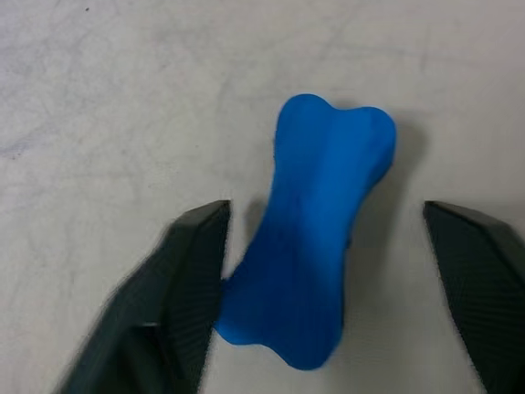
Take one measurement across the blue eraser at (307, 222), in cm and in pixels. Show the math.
Actual size ≈ 6.8 cm
Opposite edges: (271, 348), (341, 109)
Apparent size = sqrt((341 - 271)^2 + (348 - 109)^2) = 249 px
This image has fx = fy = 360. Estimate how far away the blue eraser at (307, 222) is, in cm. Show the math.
Depth = focal length * actual size / apparent size = 360 * 6.8 / 249 = 9.8 cm
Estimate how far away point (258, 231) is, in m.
0.099
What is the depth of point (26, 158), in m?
0.129
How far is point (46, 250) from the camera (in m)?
0.119
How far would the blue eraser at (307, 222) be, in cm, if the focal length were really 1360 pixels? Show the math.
Depth = focal length * actual size / apparent size = 1360 * 6.8 / 249 = 37.1 cm
